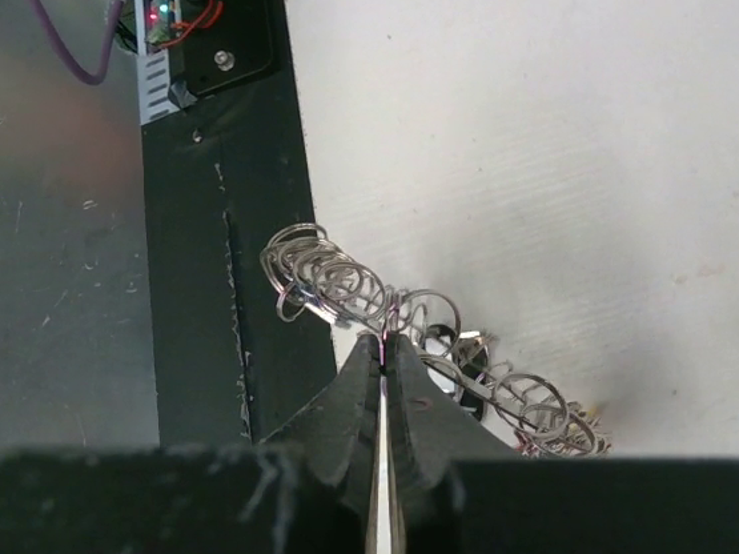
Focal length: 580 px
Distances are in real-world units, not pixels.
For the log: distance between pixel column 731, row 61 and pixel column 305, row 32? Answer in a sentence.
A straight line from pixel column 731, row 61 to pixel column 305, row 32 would be 25.8 centimeters long.
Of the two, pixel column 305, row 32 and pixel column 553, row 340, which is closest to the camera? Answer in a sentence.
Of pixel column 305, row 32 and pixel column 553, row 340, the shallower in depth is pixel column 553, row 340.
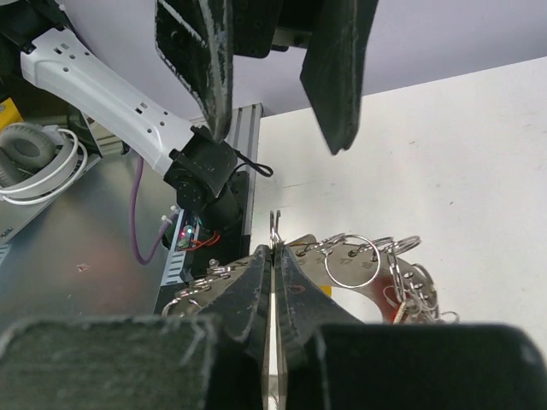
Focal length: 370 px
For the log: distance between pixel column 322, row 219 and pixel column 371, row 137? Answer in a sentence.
A straight line from pixel column 322, row 219 to pixel column 371, row 137 would be 18.2 centimeters long.
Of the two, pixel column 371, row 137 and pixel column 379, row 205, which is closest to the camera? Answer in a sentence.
Of pixel column 371, row 137 and pixel column 379, row 205, the shallower in depth is pixel column 379, row 205.
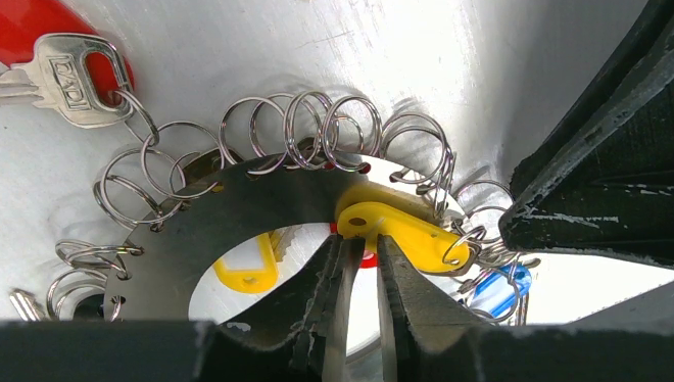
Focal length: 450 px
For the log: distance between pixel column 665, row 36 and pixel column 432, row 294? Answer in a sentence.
A straight line from pixel column 665, row 36 to pixel column 432, row 294 would be 7.0 centimeters long.
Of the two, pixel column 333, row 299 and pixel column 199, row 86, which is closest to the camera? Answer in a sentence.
Of pixel column 333, row 299 and pixel column 199, row 86, the shallower in depth is pixel column 333, row 299.
